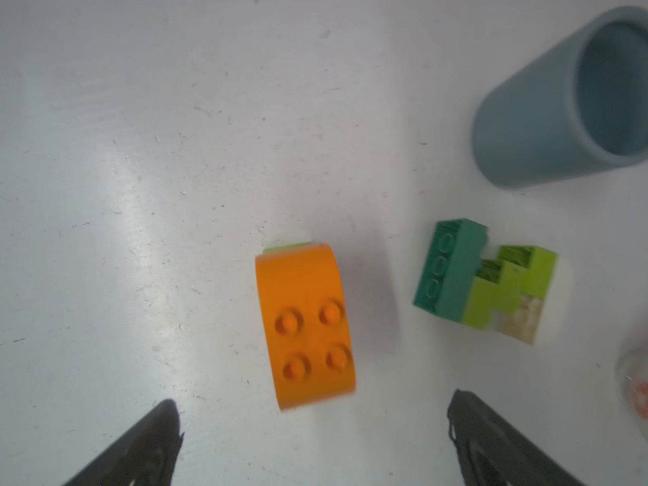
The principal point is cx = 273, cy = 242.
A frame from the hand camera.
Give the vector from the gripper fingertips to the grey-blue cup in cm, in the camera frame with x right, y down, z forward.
(12.8, -12.2, 3.7)
